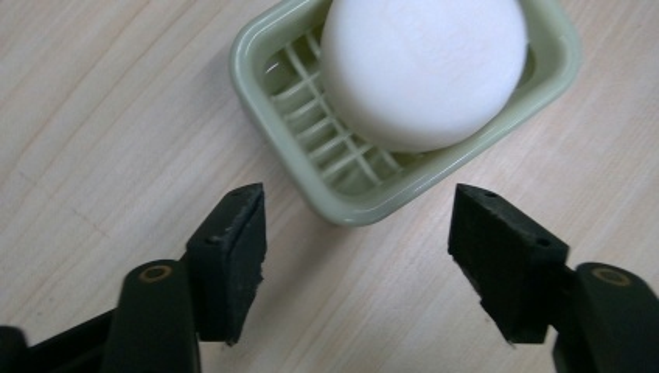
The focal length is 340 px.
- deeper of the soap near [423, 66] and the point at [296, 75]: point at [296, 75]
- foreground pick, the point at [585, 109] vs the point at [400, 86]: point at [400, 86]
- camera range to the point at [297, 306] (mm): 150
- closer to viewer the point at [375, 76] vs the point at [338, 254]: point at [375, 76]
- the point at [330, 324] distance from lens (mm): 151
